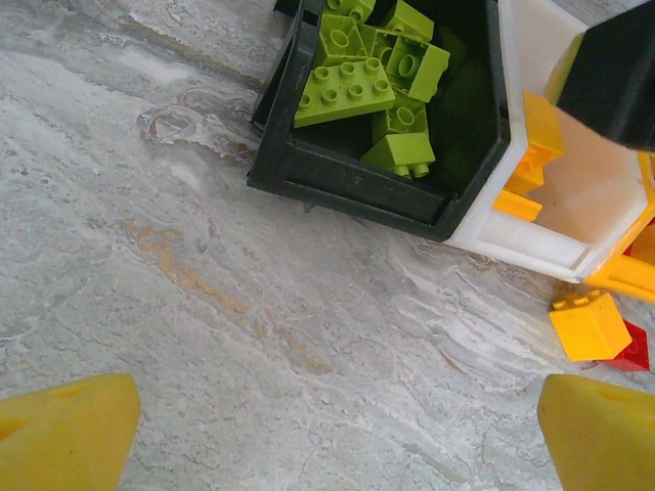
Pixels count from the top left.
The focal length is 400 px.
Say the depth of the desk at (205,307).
Estimated at 0.192 m.

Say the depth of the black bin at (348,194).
Estimated at 0.208 m.

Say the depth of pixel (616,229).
Estimated at 0.260 m.

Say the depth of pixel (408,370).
Estimated at 0.232 m.

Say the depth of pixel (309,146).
Estimated at 0.191 m.

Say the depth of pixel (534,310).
Estimated at 0.294 m.

